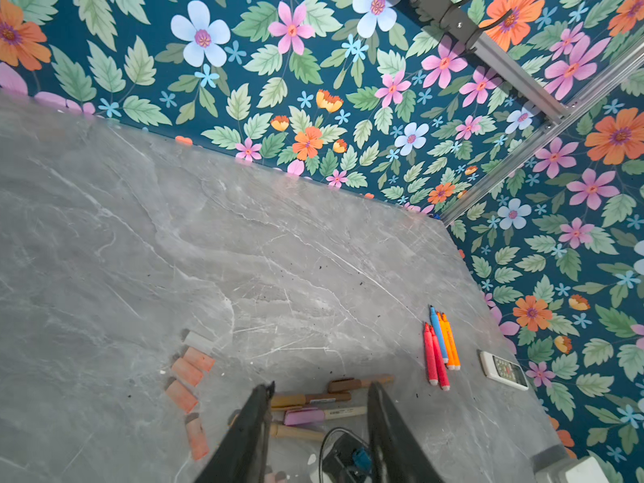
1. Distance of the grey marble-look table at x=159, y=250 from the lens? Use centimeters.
39.6 cm.
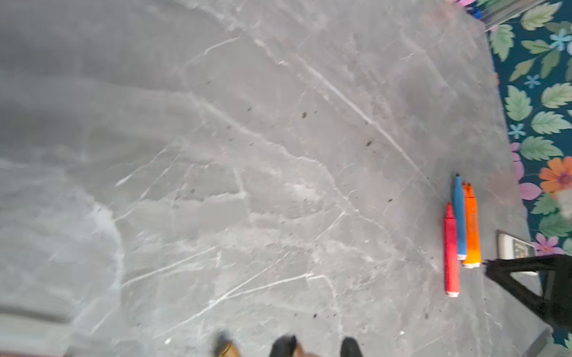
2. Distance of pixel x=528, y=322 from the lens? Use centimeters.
54.3 cm.
